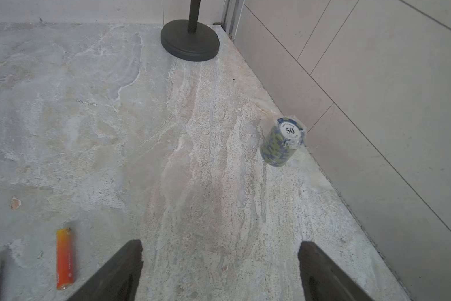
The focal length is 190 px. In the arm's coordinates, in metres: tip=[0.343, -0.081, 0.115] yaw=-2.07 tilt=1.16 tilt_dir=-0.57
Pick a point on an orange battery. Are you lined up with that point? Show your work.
Orange battery: at (65, 276)
Going straight down, the gripper lands at: (200, 277)
Gap right in the picture: about -0.108 m
Gap up in the picture: about -0.004 m
Picture right, in the arm's axes = (cos(yaw), sin(yaw)) = (cos(-2.07), sin(-2.07)) = (-0.479, -0.878)
Picture up, in the arm's axes = (-sin(yaw), cos(yaw)) = (0.878, -0.479)
Move = gap right * picture right + gap up * picture up = -0.108 * (-0.479, -0.878) + (-0.004) * (0.878, -0.479) = (0.048, 0.097) m
Target = tip + move = (0.343, -0.081) + (0.048, 0.097) = (0.391, 0.016) m
Length of the move = sqrt(0.048^2 + 0.097^2) = 0.108 m
Lined up (within 0.02 m)? 0.108 >= 0.02, so no
